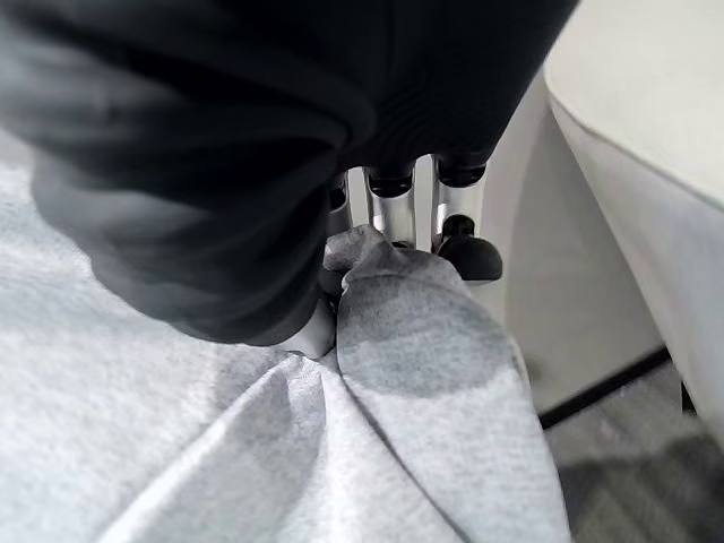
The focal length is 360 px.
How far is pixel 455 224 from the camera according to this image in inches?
5.81

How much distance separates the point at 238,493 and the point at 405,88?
0.376 ft

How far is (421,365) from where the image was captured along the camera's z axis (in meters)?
0.104

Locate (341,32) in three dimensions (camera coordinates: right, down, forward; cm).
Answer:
(0.0, -3.2, 4.5)

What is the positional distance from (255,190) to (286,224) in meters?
0.013

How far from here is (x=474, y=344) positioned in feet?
0.334

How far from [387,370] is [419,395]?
0.037 ft

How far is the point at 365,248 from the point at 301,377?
0.157 ft

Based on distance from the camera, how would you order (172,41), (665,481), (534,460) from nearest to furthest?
(172,41) → (534,460) → (665,481)

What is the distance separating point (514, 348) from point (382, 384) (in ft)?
0.128

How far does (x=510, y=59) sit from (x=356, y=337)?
3.09 inches

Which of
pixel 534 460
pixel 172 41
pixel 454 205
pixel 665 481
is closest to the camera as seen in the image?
pixel 172 41

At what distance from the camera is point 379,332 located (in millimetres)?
110

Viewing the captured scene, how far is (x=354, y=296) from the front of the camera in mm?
114

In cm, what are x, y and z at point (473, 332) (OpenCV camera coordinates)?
(3.7, 1.2, 10.3)

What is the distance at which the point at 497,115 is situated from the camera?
3.20 inches

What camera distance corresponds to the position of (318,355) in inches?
4.50

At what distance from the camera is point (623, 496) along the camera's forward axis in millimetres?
606

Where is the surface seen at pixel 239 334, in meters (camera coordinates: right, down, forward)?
(-0.023, 0.010, 0.078)

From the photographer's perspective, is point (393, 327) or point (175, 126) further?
point (393, 327)

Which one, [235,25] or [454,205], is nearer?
[235,25]

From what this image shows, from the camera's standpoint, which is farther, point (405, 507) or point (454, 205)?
point (454, 205)

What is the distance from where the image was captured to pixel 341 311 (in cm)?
11.5
